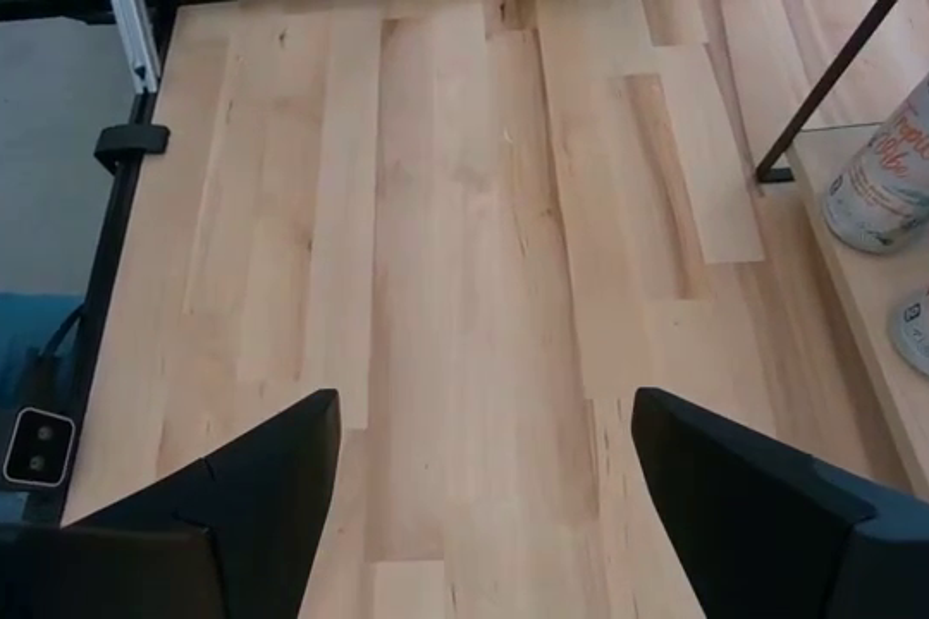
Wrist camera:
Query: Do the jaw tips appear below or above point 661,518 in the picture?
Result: above
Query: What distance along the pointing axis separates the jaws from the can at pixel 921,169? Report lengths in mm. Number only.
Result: 198
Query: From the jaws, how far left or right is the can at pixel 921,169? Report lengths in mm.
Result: 236 to the right
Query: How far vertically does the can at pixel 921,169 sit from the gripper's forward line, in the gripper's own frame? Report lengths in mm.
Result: 25 up
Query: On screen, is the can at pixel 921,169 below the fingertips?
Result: no
